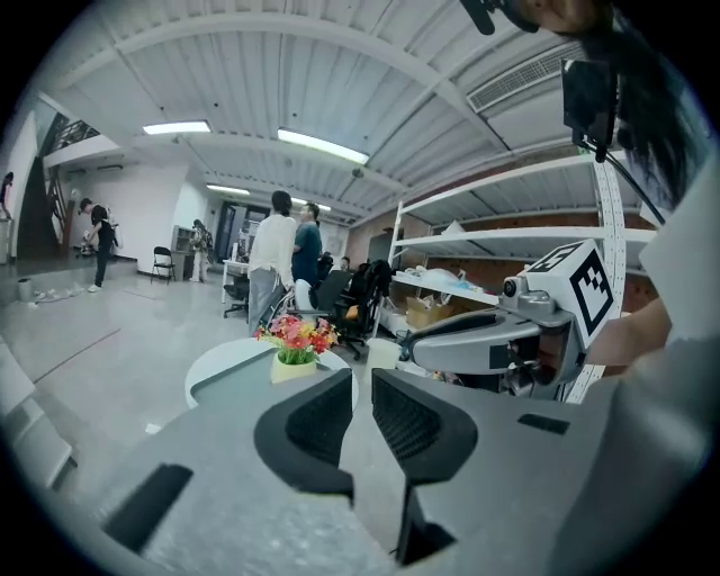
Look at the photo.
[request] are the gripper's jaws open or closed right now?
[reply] slightly open
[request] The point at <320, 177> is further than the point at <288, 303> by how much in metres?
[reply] 2.23 meters more distance.
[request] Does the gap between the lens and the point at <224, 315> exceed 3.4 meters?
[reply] No
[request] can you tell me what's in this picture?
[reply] a fisheye view past a gripper's dark fingers shows a potted bunch of colorful flowers on a round table, with people, chairs and white shelves in a big bright room.
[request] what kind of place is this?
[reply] an indoor workshop or office space
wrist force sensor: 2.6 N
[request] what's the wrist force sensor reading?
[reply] the wrist force sensor reads 2.6 N.
